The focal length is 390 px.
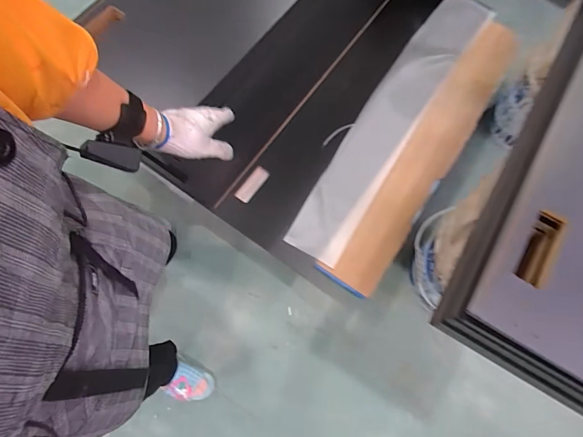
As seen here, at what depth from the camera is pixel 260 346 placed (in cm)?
125.2

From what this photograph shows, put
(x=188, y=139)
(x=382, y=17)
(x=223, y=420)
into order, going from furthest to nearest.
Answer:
(x=382, y=17) → (x=223, y=420) → (x=188, y=139)

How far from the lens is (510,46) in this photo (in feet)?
4.677

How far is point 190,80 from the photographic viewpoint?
48.44 inches

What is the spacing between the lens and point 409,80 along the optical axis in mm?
1402

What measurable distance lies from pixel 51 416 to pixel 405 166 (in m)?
1.184

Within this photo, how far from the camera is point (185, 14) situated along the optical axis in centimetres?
112.8

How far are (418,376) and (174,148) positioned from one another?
1.084 m

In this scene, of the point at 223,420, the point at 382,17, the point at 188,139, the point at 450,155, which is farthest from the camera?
the point at 382,17

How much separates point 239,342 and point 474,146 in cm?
117.4

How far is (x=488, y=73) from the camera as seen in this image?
4.556 feet

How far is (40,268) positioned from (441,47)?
1511 millimetres

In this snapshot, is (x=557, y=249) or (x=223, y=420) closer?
(x=557, y=249)

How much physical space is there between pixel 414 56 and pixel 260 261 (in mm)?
936

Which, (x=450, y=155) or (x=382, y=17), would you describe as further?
(x=382, y=17)

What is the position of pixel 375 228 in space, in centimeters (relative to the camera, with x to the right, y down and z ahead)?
(27.0, 3.3, 124.0)

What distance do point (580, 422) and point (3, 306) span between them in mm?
1494

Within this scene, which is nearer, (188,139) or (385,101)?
(188,139)

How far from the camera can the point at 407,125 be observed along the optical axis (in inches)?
54.70

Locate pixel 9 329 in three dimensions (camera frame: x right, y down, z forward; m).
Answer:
(-0.184, 0.072, 0.252)

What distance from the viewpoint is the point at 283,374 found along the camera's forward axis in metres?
1.228

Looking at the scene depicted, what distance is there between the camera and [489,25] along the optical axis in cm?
148.0

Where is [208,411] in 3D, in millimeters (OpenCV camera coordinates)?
(-255, 600, 1198)
